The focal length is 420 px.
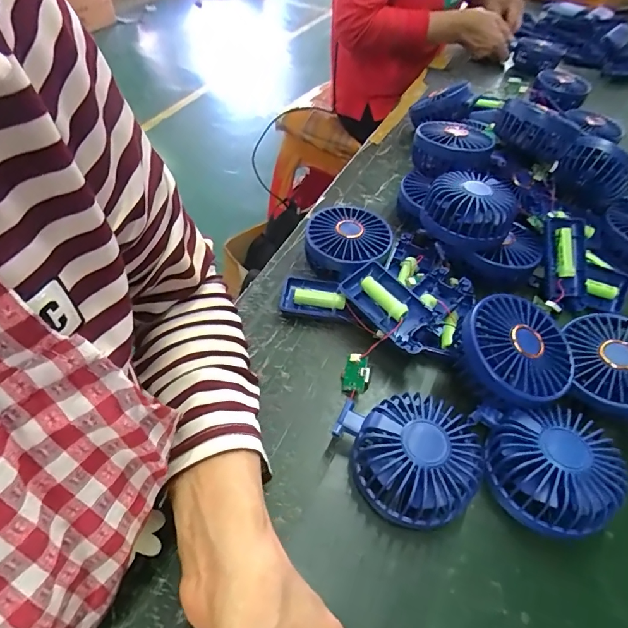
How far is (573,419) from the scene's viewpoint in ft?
0.99

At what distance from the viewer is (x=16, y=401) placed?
0.492ft

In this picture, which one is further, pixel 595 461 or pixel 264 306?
pixel 264 306

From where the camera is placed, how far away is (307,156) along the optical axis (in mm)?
1054

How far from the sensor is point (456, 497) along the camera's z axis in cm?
26.8

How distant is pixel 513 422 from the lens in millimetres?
303

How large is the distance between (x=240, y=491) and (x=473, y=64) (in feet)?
2.90

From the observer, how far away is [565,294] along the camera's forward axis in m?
0.43

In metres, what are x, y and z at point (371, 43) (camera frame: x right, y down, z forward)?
(0.105, -0.496, 0.761)

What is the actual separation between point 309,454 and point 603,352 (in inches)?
9.80

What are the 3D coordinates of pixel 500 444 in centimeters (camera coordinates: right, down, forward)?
(13.5, 9.4, 30.0)

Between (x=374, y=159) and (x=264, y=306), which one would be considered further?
(x=374, y=159)

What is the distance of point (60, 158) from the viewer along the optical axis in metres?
0.16

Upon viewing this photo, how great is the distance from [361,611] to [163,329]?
22.1cm

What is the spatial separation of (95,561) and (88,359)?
0.09 meters

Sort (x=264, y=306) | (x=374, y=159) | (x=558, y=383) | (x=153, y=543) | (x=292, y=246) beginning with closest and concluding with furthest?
(x=153, y=543), (x=558, y=383), (x=264, y=306), (x=292, y=246), (x=374, y=159)

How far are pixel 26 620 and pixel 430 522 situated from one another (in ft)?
0.73

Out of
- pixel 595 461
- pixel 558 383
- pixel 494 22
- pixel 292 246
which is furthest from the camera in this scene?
pixel 494 22

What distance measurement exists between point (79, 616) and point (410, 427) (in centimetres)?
20.9

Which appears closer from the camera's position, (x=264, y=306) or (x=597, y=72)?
(x=264, y=306)

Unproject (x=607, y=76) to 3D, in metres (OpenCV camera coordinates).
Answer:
(0.602, -0.487, 0.852)

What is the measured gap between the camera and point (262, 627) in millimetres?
182

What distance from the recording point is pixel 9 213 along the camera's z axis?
149 mm
